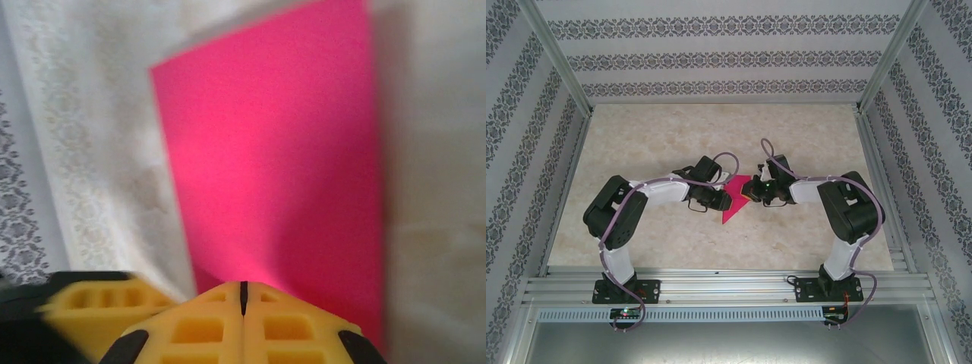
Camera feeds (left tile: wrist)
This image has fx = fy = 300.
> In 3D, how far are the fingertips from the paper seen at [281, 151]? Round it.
approximately 5 centimetres
